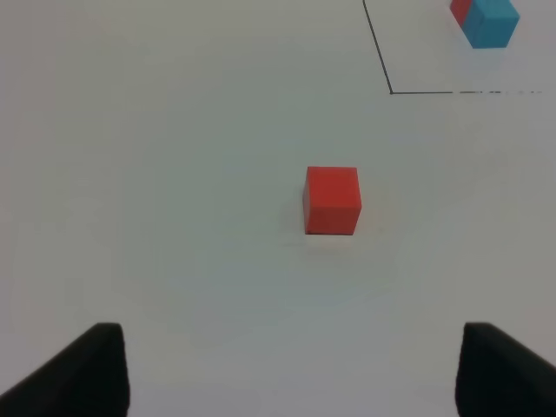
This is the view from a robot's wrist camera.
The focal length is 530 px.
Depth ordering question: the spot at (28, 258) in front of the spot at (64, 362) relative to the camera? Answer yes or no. No
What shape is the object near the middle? It is shaped like a cube.
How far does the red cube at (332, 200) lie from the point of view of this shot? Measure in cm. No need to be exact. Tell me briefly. Estimated at 37 centimetres.
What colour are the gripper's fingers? Black
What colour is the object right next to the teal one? Red
